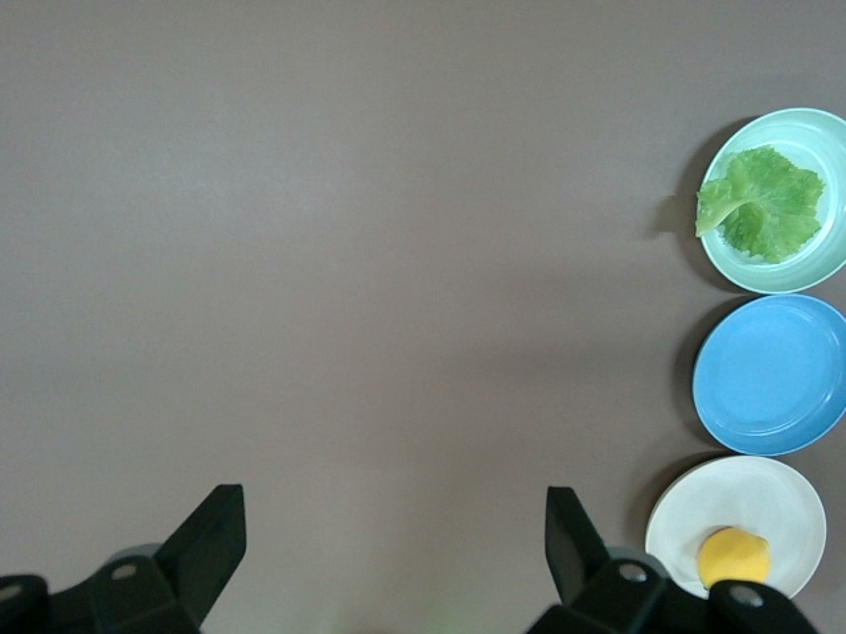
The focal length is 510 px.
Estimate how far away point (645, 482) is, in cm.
64.3
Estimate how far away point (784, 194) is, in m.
0.558
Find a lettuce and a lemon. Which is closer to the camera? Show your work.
Lettuce: at (766, 201), depth ≈ 55.5 cm
Lemon: at (734, 556), depth ≈ 61.6 cm
Depths: 55.5 < 61.6
Closer to the camera: lettuce
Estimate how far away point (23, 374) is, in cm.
59.2
